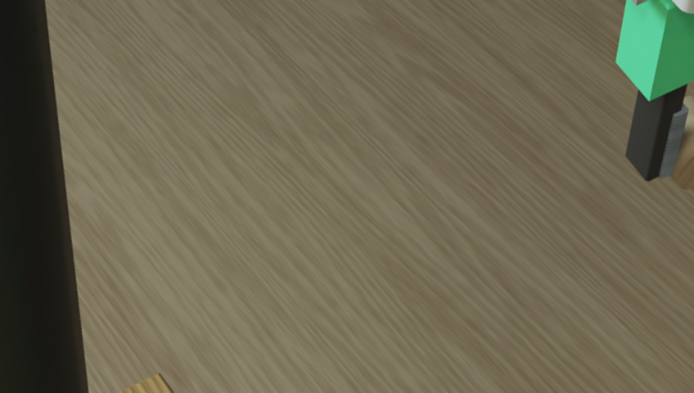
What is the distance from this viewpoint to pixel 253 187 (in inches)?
81.32

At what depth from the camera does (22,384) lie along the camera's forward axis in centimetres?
34.2

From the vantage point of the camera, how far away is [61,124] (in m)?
2.165

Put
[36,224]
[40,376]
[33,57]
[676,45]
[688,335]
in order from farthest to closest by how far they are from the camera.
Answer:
1. [688,335]
2. [676,45]
3. [40,376]
4. [36,224]
5. [33,57]

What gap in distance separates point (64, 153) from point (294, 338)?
501 millimetres

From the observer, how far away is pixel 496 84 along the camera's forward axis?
2.250 m

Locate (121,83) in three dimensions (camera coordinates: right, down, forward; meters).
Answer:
(-0.351, -0.177, 2.241)

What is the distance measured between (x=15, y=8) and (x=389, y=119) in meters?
1.907

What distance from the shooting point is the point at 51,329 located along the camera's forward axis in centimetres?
34.0

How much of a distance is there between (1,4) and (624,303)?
1693mm

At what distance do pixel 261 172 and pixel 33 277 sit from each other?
5.795 feet

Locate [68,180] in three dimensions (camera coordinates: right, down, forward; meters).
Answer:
(-0.401, -0.023, 2.071)

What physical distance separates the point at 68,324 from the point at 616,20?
6.971 ft

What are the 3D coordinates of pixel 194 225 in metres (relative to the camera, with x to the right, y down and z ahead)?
(-0.213, 0.040, 2.005)

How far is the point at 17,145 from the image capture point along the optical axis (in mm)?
300

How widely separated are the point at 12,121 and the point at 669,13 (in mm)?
294

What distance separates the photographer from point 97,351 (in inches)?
72.04

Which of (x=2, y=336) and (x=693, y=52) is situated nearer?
(x=2, y=336)

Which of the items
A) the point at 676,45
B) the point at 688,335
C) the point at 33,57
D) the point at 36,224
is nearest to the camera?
the point at 33,57

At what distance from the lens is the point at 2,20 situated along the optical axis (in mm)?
280

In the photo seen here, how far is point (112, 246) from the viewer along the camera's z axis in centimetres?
197.2

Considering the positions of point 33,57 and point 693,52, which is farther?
point 693,52

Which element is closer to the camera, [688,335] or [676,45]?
[676,45]
